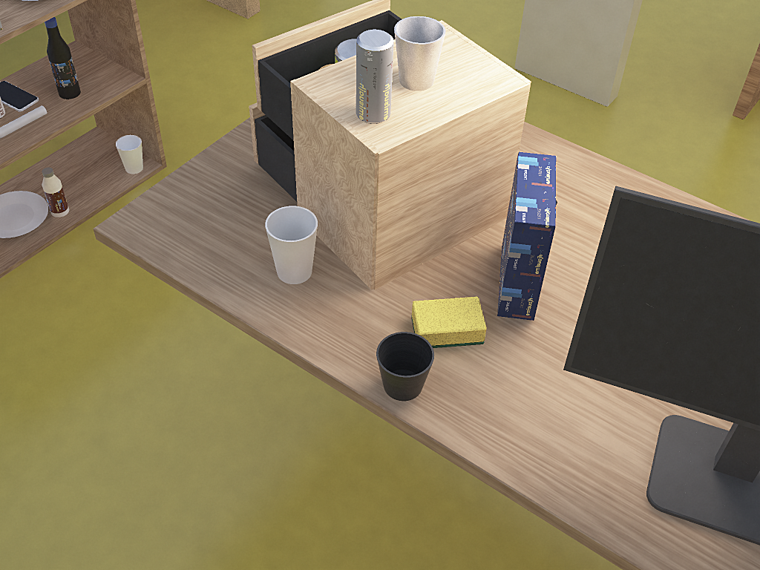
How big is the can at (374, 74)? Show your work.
Physical span ≈ 13.8 cm
Edges: (374, 30), (374, 123)
Apparent span = 123 - 30 = 93 px
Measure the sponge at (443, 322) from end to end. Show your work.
Physical span ≈ 11.5 cm
Edges: (412, 325), (484, 320)
Apparent span = √((484 - 412)² + (325 - 320)²) = 72 px
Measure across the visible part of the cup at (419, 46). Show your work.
Physical span ≈ 11.3 cm
Edges: (419, 16), (419, 90)
Apparent span = 90 - 16 = 74 px
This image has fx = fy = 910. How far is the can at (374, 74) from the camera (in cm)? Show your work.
Distance = focal length · physical span / apparent span = 910 · 13.8 / 93 = 135.0 cm
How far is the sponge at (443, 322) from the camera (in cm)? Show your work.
Distance = focal length · physical span / apparent span = 910 · 11.5 / 72 = 145.3 cm
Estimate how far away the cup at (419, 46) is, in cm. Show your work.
Distance = focal length · physical span / apparent span = 910 · 11.3 / 74 = 139.0 cm
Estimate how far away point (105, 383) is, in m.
2.288
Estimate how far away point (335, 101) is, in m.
1.413
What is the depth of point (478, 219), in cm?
161.3
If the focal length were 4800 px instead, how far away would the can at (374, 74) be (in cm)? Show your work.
Distance = focal length · physical span / apparent span = 4800 · 13.8 / 93 = 712.3 cm
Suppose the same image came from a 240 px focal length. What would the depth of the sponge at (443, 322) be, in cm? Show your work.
Distance = focal length · physical span / apparent span = 240 · 11.5 / 72 = 38.3 cm
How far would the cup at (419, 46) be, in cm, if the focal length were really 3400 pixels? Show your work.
Distance = focal length · physical span / apparent span = 3400 · 11.3 / 74 = 519.2 cm
